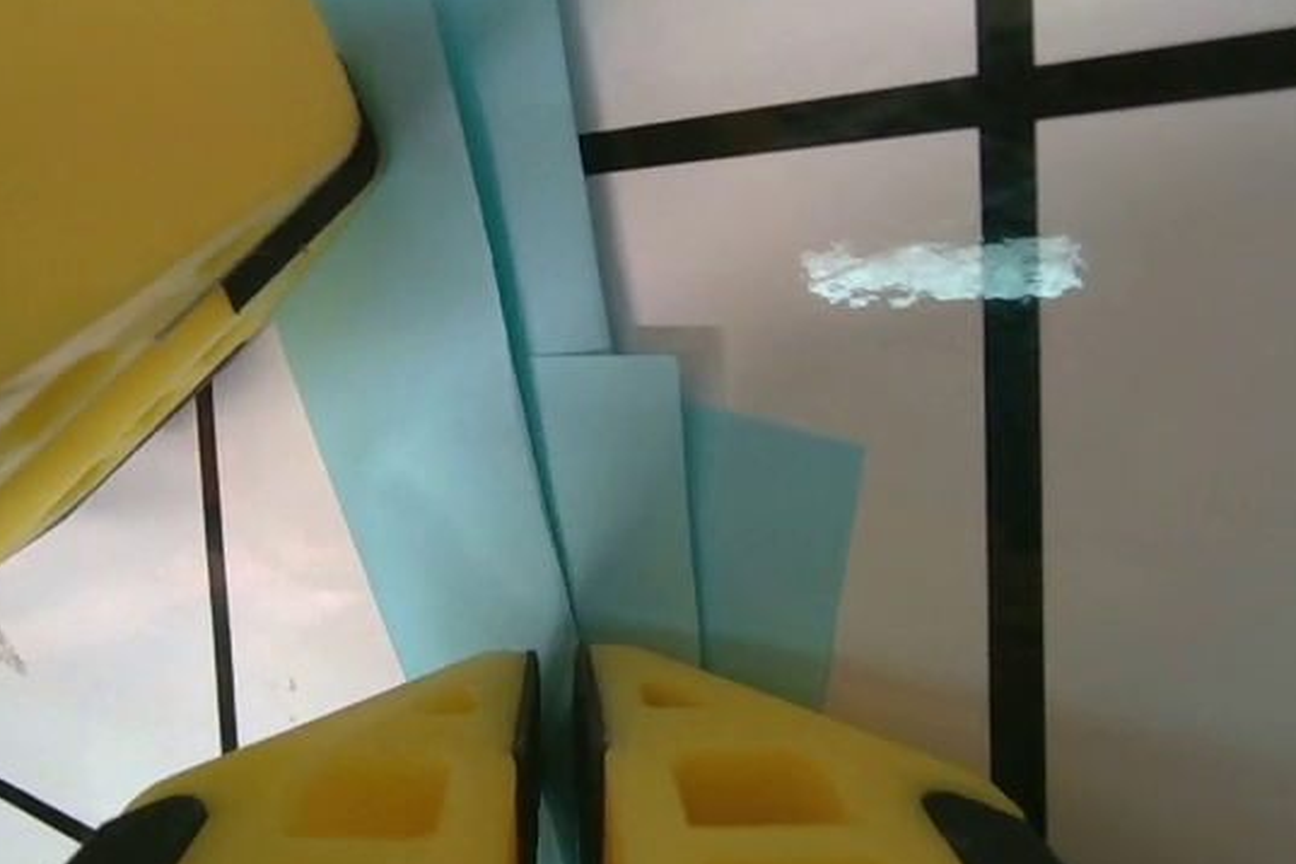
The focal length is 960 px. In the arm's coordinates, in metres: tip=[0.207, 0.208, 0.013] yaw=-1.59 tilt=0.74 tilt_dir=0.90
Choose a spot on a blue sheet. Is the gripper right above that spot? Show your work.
Blue sheet: at (457, 384)
Spot straight below the gripper: (596, 676)
Offset right in the image ≈ -0.016 m
Offset up in the image ≈ 0.030 m
Image right, in the arm's axes = (cos(yaw), sin(yaw)) = (cos(-1.59), sin(-1.59)) = (-0.019, -1.000)
Image up, in the arm's axes = (-sin(yaw), cos(yaw)) = (1.000, -0.019)
Move = offset right * image right + offset up * image up = -0.016 * (-0.019, -1.000) + 0.030 * (1.000, -0.019) = (0.030, 0.015) m
Goal = tip + move = (0.207, 0.208) + (0.030, 0.015) = (0.237, 0.223) m
Length of the move = sqrt(0.030^2 + 0.015^2) = 0.034 m
Lined up (within 0.02 m)? 0.034 >= 0.02, so no
